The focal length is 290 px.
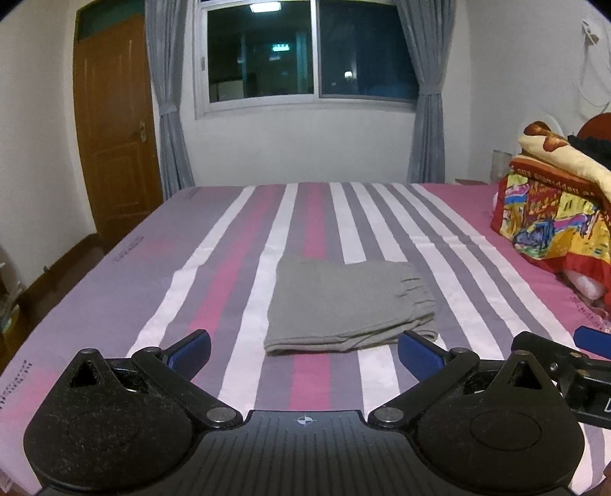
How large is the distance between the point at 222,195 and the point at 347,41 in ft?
5.16

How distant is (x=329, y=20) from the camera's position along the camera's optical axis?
59.12 inches

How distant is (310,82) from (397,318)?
1.81 metres

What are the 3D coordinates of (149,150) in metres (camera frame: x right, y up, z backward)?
(-1.007, 0.733, -1.693)

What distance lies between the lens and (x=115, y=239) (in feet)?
6.53

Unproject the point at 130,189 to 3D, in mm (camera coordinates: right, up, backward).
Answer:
(-1220, 495, -1808)

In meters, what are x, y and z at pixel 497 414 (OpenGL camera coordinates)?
(0.049, -0.038, -0.048)

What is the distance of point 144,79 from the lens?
147.4 cm

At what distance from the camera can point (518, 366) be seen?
6.4 centimetres

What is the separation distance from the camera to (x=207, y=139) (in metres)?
1.74

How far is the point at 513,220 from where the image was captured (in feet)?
2.50

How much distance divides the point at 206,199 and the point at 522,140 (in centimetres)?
115.1

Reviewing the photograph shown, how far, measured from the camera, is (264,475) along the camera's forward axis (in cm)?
4.1

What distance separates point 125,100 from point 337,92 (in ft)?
4.92

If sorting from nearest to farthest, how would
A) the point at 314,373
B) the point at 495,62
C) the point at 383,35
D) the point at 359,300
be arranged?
the point at 314,373 → the point at 359,300 → the point at 495,62 → the point at 383,35

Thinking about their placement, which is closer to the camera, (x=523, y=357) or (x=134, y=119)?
(x=523, y=357)

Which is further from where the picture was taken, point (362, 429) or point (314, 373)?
point (314, 373)

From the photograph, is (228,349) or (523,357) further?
(228,349)

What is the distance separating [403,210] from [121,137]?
6.222 ft

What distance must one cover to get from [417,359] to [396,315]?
37.5 cm

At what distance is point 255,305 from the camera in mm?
488

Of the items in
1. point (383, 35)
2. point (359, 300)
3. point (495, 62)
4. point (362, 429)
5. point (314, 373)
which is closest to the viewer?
point (362, 429)

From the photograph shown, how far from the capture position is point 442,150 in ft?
5.43
